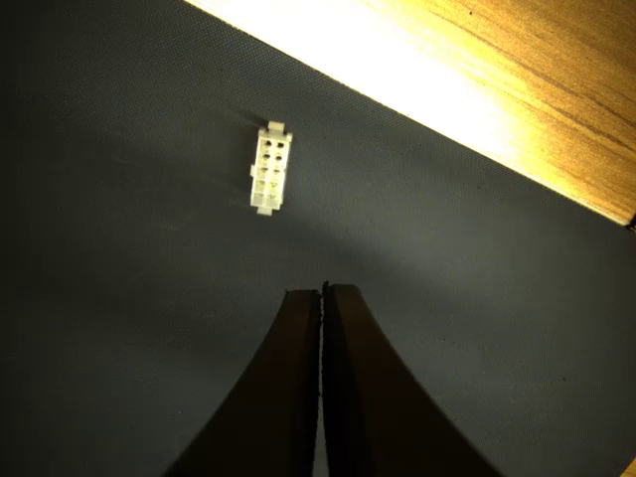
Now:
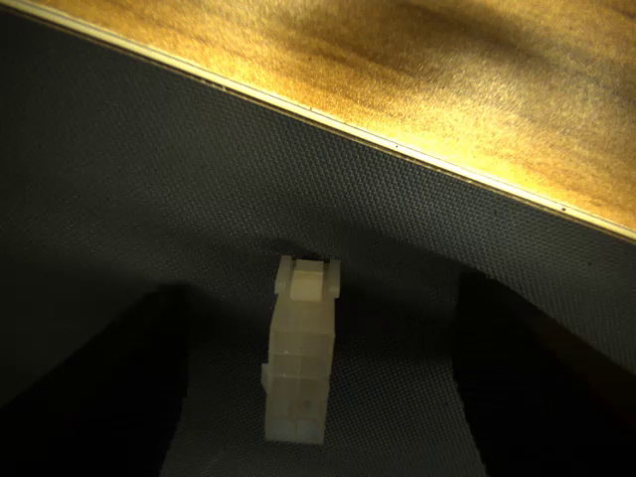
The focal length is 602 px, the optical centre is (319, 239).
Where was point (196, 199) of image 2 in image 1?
[197, 76]
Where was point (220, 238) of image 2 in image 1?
[209, 104]
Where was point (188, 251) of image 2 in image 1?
[188, 110]
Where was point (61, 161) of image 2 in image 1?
[115, 42]
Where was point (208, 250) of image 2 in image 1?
[201, 111]
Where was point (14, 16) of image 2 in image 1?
out of view
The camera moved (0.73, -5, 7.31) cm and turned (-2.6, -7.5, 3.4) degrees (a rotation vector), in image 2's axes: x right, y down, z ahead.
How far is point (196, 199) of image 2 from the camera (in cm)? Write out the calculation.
Match in image 1: (197, 76)
Lens distortion: small
With the camera's turn undone = (197, 76) rotated by (2.6, 7.5, -3.4) degrees = (266, 55)
Parallax in y = 55 - 199 = -144 px
Pixels from centre = 55 - 239 = -184 px
Depth = (focal length * move down - pixels from centre * move ahead) / parallax = (602 * (-5) - (-184) * 7.31) / (-144) = (-3010 - (-1345.04)) / (-144) = -1664.96 / (-144) = 11.6 cm
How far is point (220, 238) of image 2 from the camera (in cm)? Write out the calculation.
Match in image 1: (209, 104)
Lens distortion: small
With the camera's turn undone = (209, 104) rotated by (2.6, 7.5, -3.4) degrees = (280, 82)
Parallax in y = 82 - 238 = -156 px
Pixels from centre = 82 - 239 = -157 px
Depth = (focal length * move down - pixels from centre * move ahead) / parallax = (602 * (-5) - (-157) * 7.31) / (-156) = (-3010 - (-1147.67)) / (-156) = -1862.33 / (-156) = 11.9 cm
